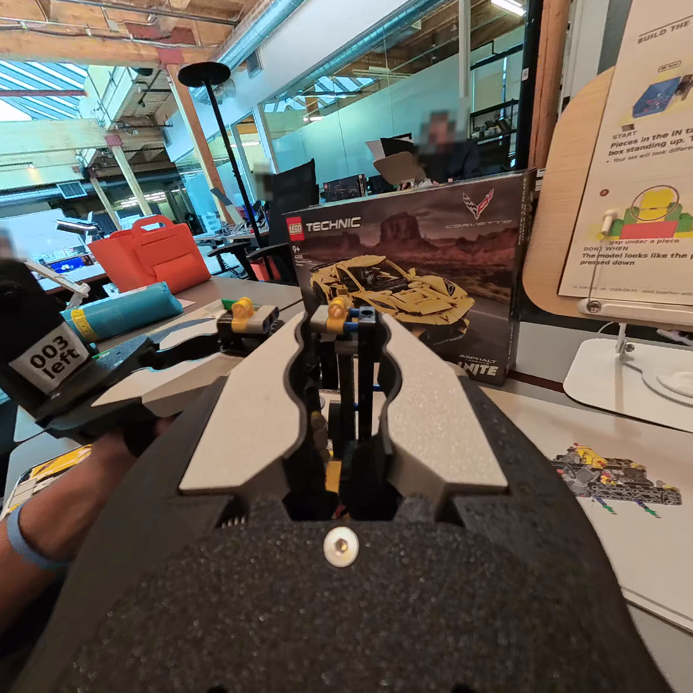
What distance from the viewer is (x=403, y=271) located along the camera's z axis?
42.1 centimetres

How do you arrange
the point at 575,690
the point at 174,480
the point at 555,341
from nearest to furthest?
the point at 575,690
the point at 174,480
the point at 555,341

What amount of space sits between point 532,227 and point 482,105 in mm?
4175

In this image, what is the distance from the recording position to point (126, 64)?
382.6cm

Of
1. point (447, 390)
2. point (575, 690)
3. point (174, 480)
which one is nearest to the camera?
point (575, 690)

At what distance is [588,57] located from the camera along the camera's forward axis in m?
2.390

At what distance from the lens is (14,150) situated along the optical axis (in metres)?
4.609

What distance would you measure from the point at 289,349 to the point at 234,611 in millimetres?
74

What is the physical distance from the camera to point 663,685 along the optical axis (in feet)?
0.129

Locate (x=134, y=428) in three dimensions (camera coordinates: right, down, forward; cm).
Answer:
(-11.5, 4.5, 15.9)

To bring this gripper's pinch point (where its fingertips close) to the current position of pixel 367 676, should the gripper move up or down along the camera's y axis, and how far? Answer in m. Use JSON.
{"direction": "down", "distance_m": 0.057}

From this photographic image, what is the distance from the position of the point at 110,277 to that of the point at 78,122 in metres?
6.158

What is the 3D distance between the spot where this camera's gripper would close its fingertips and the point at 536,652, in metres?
0.129

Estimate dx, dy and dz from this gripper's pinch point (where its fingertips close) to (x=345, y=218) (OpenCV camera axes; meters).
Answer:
(-0.001, -0.179, 0.289)

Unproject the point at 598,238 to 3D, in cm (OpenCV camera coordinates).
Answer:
(25.5, -10.9, 29.4)

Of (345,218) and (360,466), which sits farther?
(345,218)

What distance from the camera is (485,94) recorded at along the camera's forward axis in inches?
127.11

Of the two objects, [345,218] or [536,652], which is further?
[345,218]

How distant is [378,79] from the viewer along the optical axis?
3.699 metres

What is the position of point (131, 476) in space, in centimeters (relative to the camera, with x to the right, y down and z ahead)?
(-4.8, 2.9, 6.5)

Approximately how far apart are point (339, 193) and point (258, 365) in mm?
2389

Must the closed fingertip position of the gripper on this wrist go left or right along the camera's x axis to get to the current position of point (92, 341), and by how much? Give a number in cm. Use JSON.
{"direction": "left", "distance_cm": 80.3}

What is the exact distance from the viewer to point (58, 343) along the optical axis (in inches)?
7.56

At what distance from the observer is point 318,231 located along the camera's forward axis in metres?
0.488

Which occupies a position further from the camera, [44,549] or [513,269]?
[513,269]

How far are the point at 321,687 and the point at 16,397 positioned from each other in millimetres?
250

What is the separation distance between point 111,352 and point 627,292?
1.481ft
